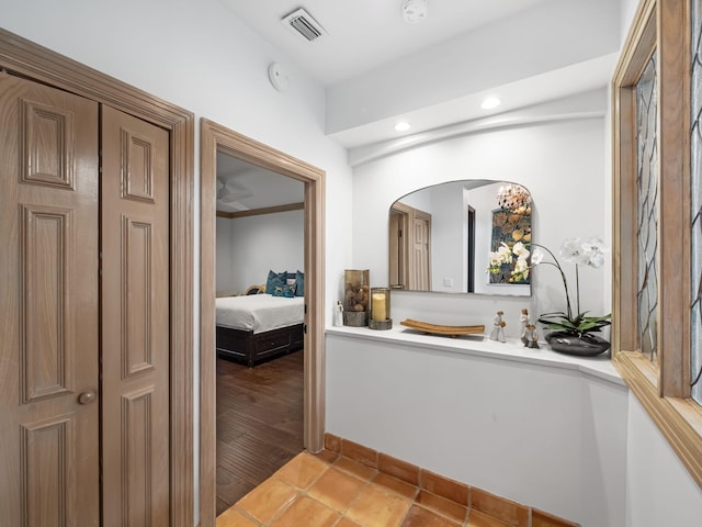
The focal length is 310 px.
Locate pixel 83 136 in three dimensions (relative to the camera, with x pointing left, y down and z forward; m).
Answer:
(0.97, -0.46, 1.12)

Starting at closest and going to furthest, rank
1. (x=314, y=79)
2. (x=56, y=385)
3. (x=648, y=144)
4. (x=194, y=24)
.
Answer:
(x=56, y=385), (x=648, y=144), (x=194, y=24), (x=314, y=79)

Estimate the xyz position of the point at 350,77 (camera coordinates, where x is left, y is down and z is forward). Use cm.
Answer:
(0, -134, 222)

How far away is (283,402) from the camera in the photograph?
3.10 meters

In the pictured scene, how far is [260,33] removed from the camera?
180 centimetres

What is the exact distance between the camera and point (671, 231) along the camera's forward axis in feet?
3.03

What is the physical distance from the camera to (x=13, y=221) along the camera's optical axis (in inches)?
38.4

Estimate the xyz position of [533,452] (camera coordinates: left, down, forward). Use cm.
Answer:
(-94, 97, 158)

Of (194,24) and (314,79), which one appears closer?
(194,24)

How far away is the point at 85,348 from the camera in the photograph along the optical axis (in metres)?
1.12

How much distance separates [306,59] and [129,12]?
3.45 ft

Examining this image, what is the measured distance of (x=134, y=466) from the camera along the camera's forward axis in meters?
1.26

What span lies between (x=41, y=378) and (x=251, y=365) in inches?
127

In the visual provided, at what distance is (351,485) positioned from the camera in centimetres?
191

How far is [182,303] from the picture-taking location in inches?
55.7

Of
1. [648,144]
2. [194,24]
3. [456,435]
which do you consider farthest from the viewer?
[456,435]

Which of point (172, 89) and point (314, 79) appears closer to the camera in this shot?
point (172, 89)

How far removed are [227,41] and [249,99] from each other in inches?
11.2

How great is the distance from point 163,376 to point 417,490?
1598 millimetres

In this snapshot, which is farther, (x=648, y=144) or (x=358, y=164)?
(x=358, y=164)

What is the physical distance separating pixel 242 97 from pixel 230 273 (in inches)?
230

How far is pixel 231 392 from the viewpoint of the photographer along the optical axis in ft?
10.8

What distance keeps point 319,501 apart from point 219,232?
19.7 ft
